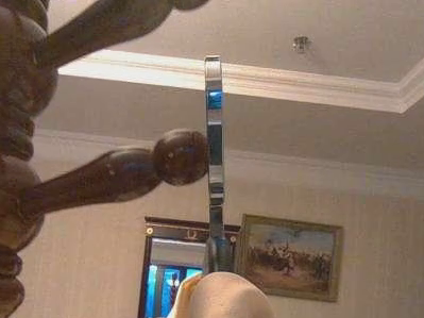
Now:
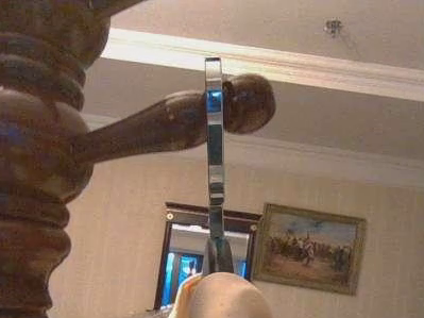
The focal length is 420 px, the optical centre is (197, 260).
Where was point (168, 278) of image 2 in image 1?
[151, 291]
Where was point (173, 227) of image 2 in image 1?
[154, 241]
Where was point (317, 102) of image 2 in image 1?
[289, 115]
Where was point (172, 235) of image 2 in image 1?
[153, 249]
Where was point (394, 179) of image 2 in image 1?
[368, 187]
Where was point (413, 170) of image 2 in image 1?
[386, 178]
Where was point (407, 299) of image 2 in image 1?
[386, 304]
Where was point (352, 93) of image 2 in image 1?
[322, 105]
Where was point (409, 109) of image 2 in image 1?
[378, 119]
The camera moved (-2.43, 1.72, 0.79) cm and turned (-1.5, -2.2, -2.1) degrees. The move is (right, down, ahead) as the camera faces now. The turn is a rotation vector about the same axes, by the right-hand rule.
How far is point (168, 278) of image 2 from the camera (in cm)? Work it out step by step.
Match in image 1: (151, 291)
Lens distortion: small
Corrected for the turn = (151, 291) rotated by (1.5, 2.2, 2.1) degrees = (166, 278)
Parallax in x = 166 - 168 = -2 px, too small to triangulate
Estimated depth ~ 326.9 cm
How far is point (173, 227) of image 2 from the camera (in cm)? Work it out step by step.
Match in image 1: (154, 241)
Lens distortion: small
Corrected for the turn = (154, 241) rotated by (1.5, 2.2, 2.1) degrees = (171, 229)
Parallax in x = 171 - 173 = -2 px, too small to triangulate
Estimated depth ~ 329.7 cm
